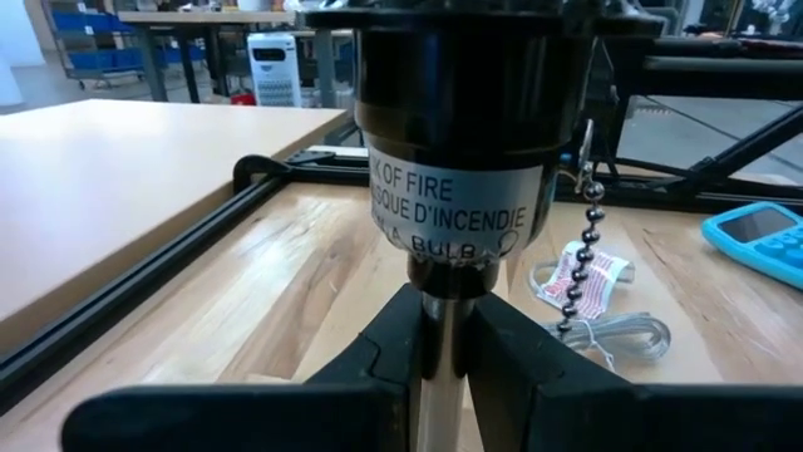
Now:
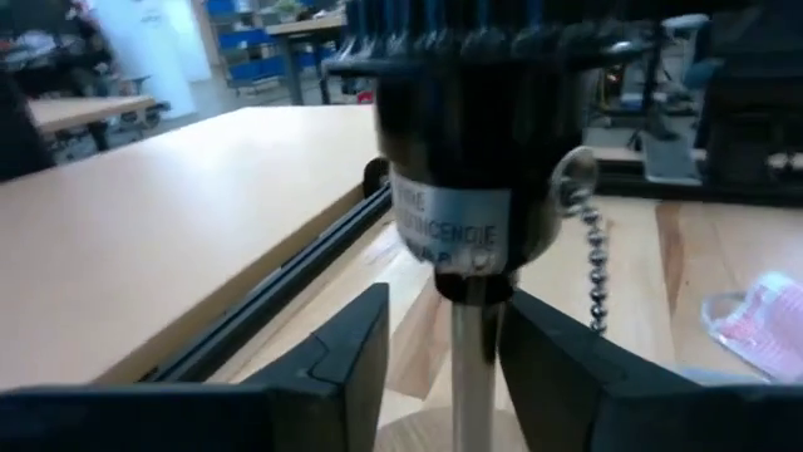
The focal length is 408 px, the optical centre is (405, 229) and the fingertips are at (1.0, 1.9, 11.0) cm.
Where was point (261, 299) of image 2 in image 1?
[114, 293]
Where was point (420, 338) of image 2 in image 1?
[288, 324]
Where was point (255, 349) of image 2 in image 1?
[105, 347]
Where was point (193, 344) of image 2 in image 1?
[25, 344]
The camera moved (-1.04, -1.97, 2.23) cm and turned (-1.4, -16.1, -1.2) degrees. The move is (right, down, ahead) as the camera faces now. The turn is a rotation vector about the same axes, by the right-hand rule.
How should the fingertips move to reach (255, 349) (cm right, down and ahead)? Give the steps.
In image 1: (105, 347)
Lens distortion: small
Corrected for the turn = (105, 347) rotated by (1.4, 16.1, 1.2) degrees = (254, 316)
Shift in y = 316 - 349 = -33 px
Pixels from centre = 316 - 229 = 87 px
Depth = (focal length * move down - pixels from centre * move ahead) / shift = (408 * (-1.97) - 87 * 2.23) / (-33) = (-803.76 - 194.01) / (-33) = -997.77 / (-33) = 30.2 cm
Right of the camera ~ -11.2 cm
Down from the camera ~ 9.0 cm
Offset = (right, down, depth) - fingertips = (-11.2, 9.0, 30.2) - (1.0, 1.9, 11.0) = (-12.2, 7.1, 19.2) cm
Would closing now pinch that exact spot? no
